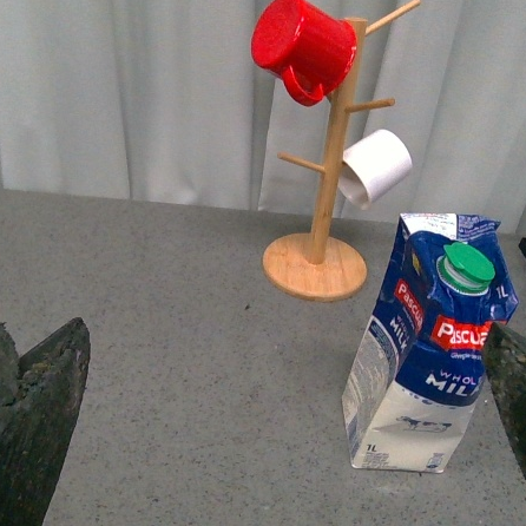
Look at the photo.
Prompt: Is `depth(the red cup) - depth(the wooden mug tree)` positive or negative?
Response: Negative.

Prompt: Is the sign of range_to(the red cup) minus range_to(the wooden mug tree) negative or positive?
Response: Negative.

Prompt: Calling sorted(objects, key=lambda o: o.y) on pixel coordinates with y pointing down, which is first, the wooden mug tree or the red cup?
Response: The red cup.

